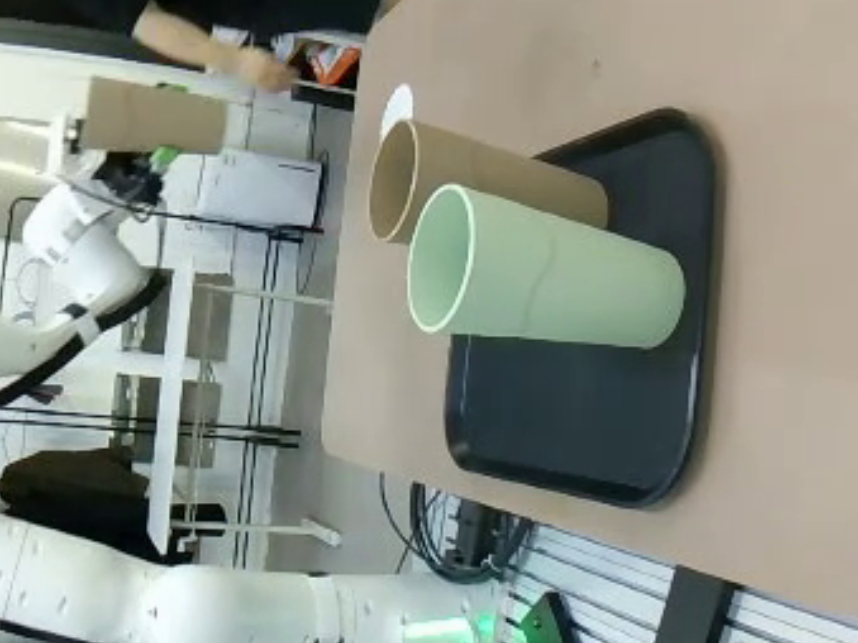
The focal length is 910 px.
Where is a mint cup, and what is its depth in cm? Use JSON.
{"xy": [507, 269], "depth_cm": 48.4}
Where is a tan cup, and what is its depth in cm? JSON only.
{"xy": [418, 160], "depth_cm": 55.6}
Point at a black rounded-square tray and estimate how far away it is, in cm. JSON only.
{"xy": [593, 421], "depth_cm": 62.9}
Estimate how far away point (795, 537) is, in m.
0.444
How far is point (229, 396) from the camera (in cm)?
453.0
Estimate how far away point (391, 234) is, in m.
0.619
